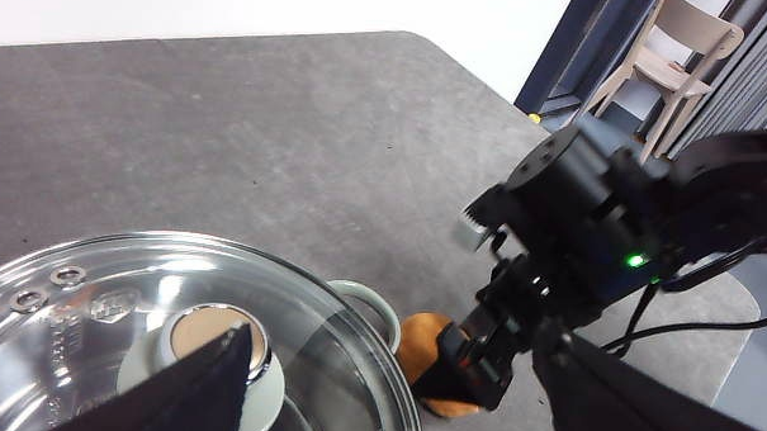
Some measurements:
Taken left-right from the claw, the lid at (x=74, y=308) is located 171 millimeters left.
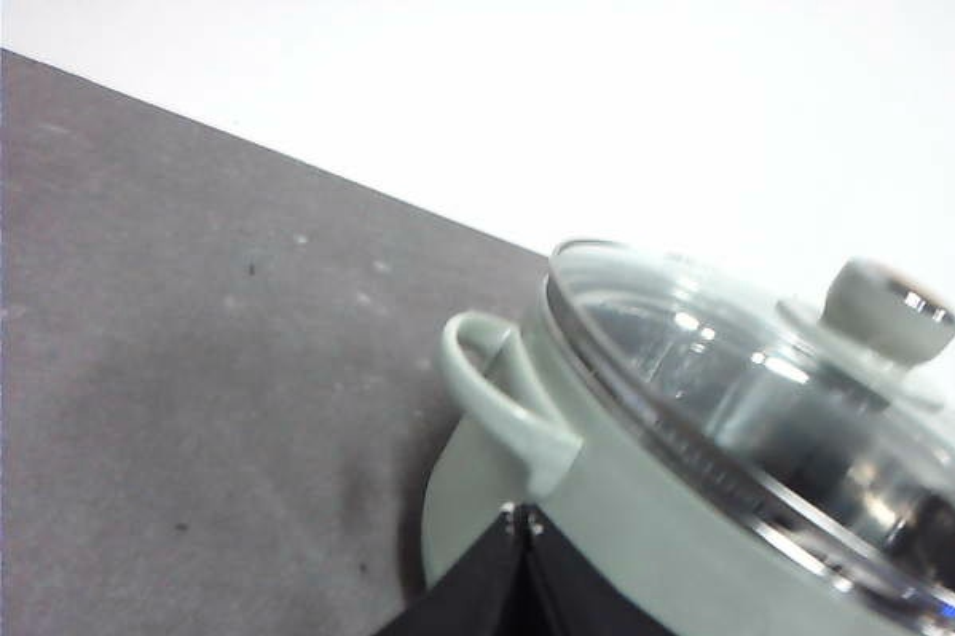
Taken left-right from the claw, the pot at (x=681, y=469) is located 44 millimeters right.
